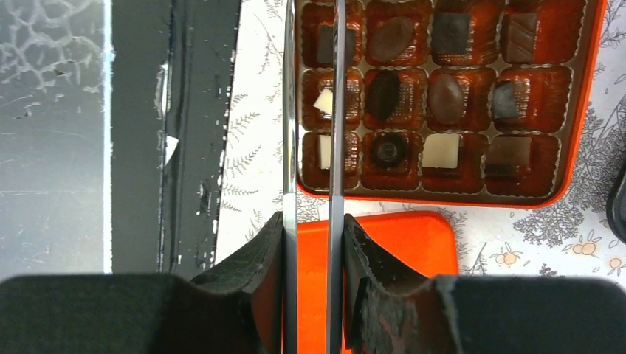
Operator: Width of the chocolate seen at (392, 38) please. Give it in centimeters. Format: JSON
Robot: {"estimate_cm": 2.5}
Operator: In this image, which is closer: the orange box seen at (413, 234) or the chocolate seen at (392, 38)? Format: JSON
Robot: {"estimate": "chocolate"}
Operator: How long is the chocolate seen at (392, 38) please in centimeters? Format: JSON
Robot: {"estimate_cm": 3.7}
